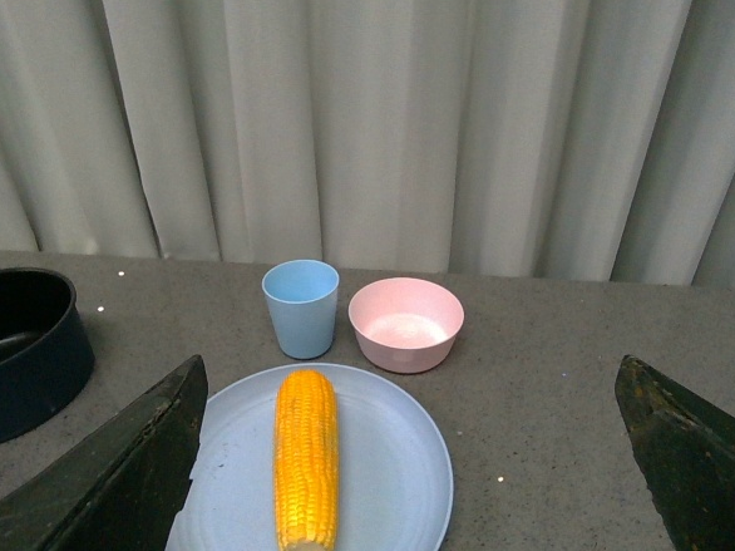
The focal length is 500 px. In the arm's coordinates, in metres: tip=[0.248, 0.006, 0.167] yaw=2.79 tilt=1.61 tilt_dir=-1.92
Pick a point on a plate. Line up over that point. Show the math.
Plate: pixel (391, 476)
Spot straight below the gripper: below the image
Gap right in the image: about 0.009 m
Gap up in the image: about 0.192 m
Image right, in the arm's axes = (cos(yaw), sin(yaw)) = (cos(2.79), sin(2.79)) = (-0.939, 0.344)
Image up, in the arm's axes = (-sin(yaw), cos(yaw)) = (-0.344, -0.939)
Move = gap right * image right + gap up * image up = 0.009 * (-0.939, 0.344) + 0.192 * (-0.344, -0.939) = (-0.074, -0.177) m
Goal = tip + move = (0.248, 0.006) + (-0.074, -0.177) = (0.174, -0.171) m
Length of the move = sqrt((-0.074)^2 + (-0.177)^2) = 0.192 m
Lined up to begin with (within 0.02 m)? 0.192 >= 0.02, so no
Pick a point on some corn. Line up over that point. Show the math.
Corn: pixel (306, 457)
Spot straight below the gripper: below the image
Gap right in the image: about -0.054 m
Gap up in the image: about 0.176 m
Image right, in the arm's axes = (cos(yaw), sin(yaw)) = (cos(2.79), sin(2.79)) = (-0.939, 0.344)
Image up, in the arm's axes = (-sin(yaw), cos(yaw)) = (-0.344, -0.939)
Move = gap right * image right + gap up * image up = -0.054 * (-0.939, 0.344) + 0.176 * (-0.344, -0.939) = (-0.010, -0.184) m
Goal = tip + move = (0.248, 0.006) + (-0.010, -0.184) = (0.238, -0.178) m
Length of the move = sqrt((-0.010)^2 + (-0.184)^2) = 0.184 m
Lined up to begin with (within 0.02 m)? 0.184 >= 0.02, so no
